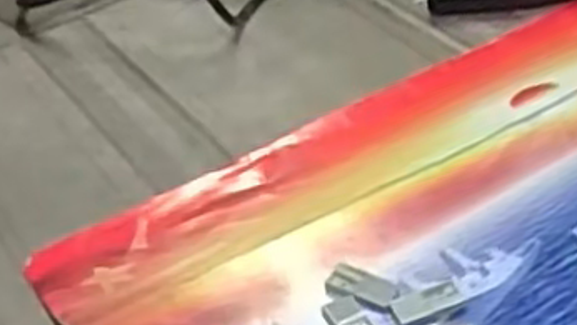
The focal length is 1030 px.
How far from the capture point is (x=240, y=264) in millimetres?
443

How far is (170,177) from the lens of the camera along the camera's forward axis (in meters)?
0.508

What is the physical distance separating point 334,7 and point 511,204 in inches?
7.97

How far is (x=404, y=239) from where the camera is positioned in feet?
1.463

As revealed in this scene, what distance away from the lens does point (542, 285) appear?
418 millimetres

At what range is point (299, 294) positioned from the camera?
1.392ft

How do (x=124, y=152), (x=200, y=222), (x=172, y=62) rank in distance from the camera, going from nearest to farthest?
(x=200, y=222)
(x=124, y=152)
(x=172, y=62)

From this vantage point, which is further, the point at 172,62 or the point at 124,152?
the point at 172,62

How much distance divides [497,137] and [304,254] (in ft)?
0.386

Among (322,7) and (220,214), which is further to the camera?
(322,7)

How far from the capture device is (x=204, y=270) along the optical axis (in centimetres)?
44.3

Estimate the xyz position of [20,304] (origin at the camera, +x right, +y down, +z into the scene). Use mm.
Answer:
(-113, 60, 443)

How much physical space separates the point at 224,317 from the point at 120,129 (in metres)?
0.161

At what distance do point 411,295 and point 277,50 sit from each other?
7.96 inches

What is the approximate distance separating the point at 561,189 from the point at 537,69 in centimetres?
10.4

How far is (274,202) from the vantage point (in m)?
0.477

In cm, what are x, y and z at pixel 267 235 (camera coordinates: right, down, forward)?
(-0.9, 3.2, 45.6)

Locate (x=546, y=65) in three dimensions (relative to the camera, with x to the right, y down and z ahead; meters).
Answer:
(0.137, -0.052, 0.543)

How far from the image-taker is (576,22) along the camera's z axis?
0.573 m

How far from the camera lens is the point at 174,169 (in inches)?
20.12

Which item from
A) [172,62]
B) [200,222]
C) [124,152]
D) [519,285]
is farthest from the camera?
[172,62]

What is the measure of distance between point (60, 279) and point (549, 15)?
307mm

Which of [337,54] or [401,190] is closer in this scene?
[401,190]
